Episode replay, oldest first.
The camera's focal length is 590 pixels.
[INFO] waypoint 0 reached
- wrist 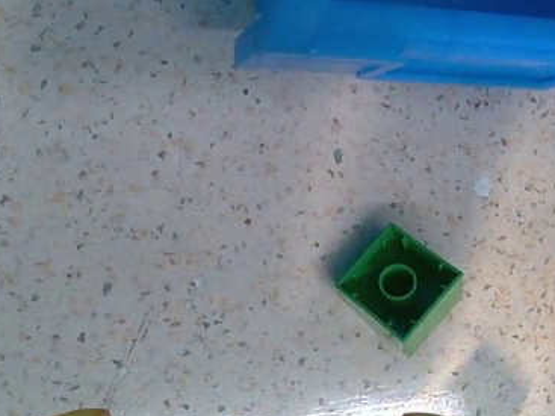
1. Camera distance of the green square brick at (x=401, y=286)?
21.0 centimetres
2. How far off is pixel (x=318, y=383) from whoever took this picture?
22.4 centimetres
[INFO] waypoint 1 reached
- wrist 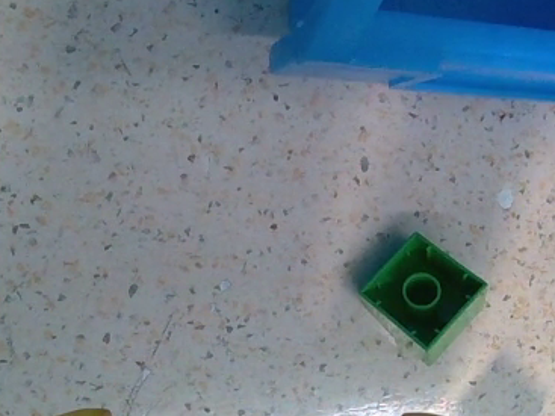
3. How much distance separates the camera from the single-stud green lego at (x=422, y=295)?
21.1 centimetres
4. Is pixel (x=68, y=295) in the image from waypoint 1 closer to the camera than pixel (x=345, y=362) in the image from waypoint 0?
yes
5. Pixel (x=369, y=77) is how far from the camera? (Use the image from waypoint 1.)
19.8 centimetres
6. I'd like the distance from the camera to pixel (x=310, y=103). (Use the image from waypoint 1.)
21.2 centimetres
